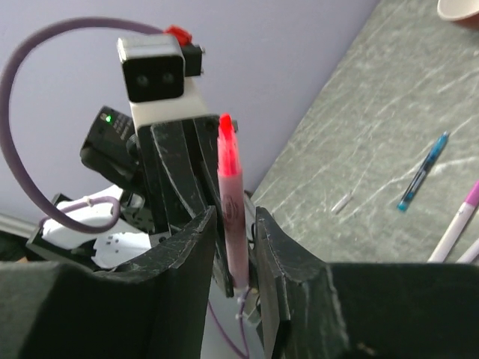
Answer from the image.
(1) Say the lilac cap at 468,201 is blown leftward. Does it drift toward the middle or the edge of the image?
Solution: The middle.
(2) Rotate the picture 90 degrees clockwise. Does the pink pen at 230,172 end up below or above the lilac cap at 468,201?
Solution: Above.
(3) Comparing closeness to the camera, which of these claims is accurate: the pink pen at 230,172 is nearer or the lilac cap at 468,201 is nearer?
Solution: The pink pen is nearer.
